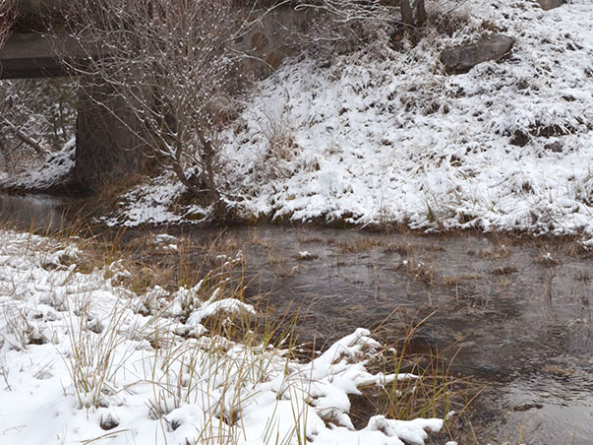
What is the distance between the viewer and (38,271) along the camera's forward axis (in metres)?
4.56

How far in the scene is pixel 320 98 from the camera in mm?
11600

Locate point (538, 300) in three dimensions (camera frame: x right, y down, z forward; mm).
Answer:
(2124, 687, 4559)

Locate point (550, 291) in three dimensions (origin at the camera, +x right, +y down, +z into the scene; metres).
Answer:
(2.33, 0.64, 4.78)

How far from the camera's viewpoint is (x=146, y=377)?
278cm

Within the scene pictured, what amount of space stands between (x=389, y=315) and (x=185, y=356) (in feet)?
5.44

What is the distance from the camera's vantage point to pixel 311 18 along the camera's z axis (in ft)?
43.3

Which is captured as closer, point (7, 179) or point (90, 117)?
point (90, 117)

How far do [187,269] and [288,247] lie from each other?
224 cm

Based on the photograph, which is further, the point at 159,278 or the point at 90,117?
the point at 90,117

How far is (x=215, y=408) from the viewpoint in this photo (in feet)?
7.87

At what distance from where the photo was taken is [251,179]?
10.2m

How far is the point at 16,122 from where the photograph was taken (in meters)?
16.1

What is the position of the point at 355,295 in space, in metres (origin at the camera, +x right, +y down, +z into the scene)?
(0.56, 0.70, 4.93)

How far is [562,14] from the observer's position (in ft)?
37.7

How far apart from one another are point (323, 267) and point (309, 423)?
3.75 m

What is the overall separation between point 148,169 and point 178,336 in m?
9.11

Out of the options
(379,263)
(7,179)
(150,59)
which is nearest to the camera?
(379,263)

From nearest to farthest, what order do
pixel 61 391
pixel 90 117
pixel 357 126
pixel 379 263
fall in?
pixel 61 391
pixel 379 263
pixel 357 126
pixel 90 117

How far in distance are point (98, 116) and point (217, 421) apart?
11330 millimetres

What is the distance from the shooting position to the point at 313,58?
1287 cm

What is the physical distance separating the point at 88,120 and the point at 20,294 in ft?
32.4

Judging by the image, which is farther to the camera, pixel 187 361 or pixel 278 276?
pixel 278 276
